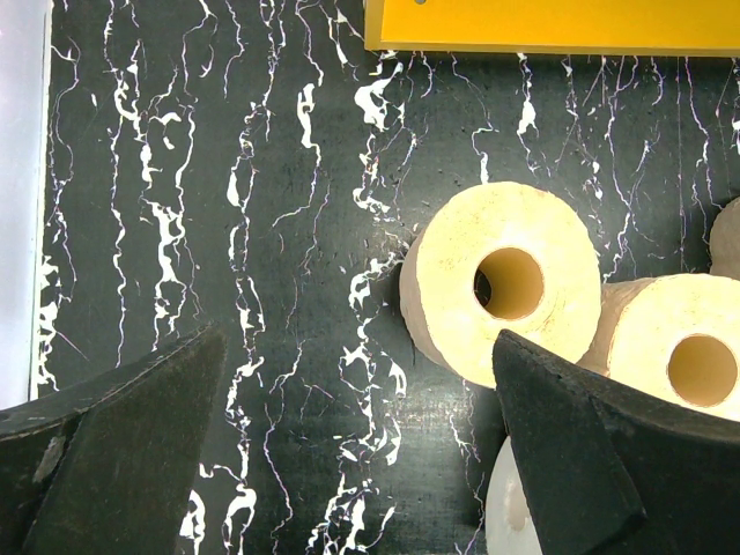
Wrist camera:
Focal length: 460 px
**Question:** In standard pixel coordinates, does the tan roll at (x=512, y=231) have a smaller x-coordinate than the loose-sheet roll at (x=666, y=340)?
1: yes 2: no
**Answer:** 1

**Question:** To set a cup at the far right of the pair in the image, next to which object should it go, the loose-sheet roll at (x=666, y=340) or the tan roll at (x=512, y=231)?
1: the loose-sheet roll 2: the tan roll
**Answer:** 1

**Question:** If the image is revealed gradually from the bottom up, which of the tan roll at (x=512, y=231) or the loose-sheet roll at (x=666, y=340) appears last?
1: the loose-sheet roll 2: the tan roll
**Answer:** 2

